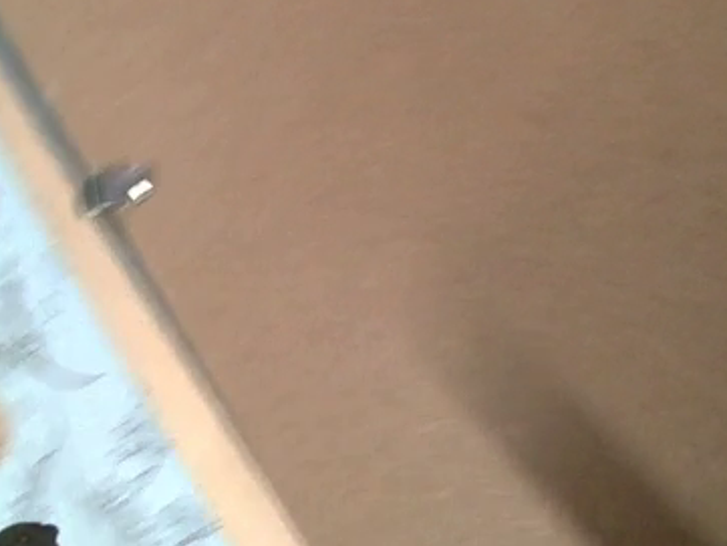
Please tell me the depth of the surface at (x=512, y=152) as seen from the camera. Report lengths in mm. -> Approximately 141 mm
What's the camera depth reading for the surface at (x=295, y=63)? Report lengths in mm. -> Approximately 170 mm
camera to the surface at (x=452, y=379) distance pls
Report lengths in mm. -> Approximately 147 mm
The surface at (x=75, y=129) is further than the surface at (x=341, y=95) by how much? Report lengths in mm. -> Approximately 50 mm
Find the depth of the surface at (x=188, y=327). Report lengths in mm. -> Approximately 187 mm
the depth at the surface at (x=61, y=208)? Report lengths in mm. -> Approximately 215 mm
